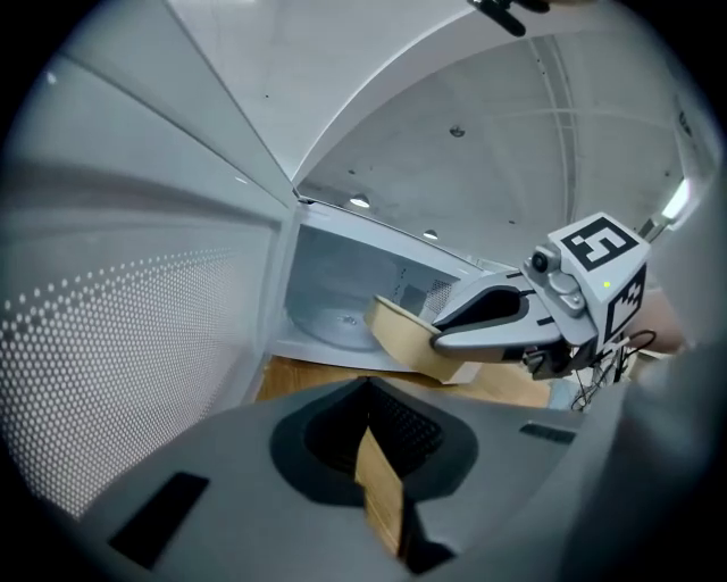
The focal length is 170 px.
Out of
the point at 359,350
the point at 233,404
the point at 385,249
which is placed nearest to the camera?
the point at 233,404

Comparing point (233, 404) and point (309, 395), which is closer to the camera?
point (309, 395)

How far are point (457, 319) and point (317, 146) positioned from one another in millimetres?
2588

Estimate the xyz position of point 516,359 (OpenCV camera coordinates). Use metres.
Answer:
(0.124, 0.055, 0.105)

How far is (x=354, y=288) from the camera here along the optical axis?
1.709 ft

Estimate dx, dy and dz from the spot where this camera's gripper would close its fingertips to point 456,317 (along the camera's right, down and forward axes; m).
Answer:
(0.077, -0.029, 0.034)

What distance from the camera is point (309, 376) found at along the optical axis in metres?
0.250

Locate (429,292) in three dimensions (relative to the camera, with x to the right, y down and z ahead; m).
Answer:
(0.144, 0.003, 0.354)

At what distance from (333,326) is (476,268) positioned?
11.43 inches

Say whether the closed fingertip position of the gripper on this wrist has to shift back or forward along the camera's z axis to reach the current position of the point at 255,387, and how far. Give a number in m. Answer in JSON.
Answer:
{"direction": "forward", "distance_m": 0.064}

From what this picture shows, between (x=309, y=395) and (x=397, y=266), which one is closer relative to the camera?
(x=309, y=395)

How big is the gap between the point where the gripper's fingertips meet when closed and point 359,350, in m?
0.179

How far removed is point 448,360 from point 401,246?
0.162 meters

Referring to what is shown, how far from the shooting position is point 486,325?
0.121m

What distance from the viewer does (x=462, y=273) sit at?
0.275m

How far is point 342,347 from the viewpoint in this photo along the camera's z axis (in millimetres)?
273

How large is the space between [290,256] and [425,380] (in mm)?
344

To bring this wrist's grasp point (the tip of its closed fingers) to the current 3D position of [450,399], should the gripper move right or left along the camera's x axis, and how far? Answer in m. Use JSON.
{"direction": "right", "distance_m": 0.034}

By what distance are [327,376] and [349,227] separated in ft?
0.761

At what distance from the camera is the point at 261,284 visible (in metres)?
0.164

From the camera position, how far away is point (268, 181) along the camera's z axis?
0.300ft

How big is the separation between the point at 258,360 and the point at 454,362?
0.732ft

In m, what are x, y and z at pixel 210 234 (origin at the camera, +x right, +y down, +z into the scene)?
(-0.073, -0.027, 0.064)

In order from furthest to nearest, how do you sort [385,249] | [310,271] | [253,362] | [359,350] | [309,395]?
1. [310,271]
2. [359,350]
3. [385,249]
4. [253,362]
5. [309,395]

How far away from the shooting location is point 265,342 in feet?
0.677

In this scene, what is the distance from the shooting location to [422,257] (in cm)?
25.1
